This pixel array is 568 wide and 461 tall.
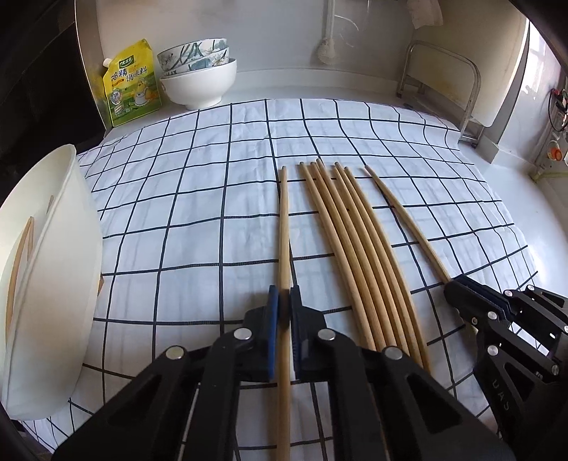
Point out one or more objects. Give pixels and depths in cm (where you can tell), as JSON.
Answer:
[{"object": "metal rack", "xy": [476, 84]}, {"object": "white holder", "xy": [46, 277]}, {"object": "white checked cloth", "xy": [185, 220], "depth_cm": 16.2}, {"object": "yellow seasoning pouch", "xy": [130, 85], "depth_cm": 27.5}]

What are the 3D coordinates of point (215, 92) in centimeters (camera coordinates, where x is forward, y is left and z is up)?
(28.0, 11.1, 23.6)

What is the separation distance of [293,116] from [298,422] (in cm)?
30.6

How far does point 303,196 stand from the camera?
17.8 cm

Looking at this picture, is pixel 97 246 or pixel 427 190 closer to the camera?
pixel 97 246

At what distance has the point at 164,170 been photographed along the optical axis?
202 millimetres

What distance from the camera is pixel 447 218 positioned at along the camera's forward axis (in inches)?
6.62

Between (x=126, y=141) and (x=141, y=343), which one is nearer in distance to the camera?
(x=141, y=343)

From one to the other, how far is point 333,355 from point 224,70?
36.9 centimetres

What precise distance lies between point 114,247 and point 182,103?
0.893 ft

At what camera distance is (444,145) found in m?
0.26

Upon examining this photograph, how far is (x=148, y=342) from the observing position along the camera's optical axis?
107 mm

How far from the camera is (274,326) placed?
8.5 cm

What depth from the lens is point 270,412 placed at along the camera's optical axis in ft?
0.29

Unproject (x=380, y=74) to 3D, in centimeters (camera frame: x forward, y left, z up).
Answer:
(35.9, -22.1, 37.7)

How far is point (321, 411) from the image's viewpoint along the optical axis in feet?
0.29

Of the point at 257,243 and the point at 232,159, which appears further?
the point at 232,159
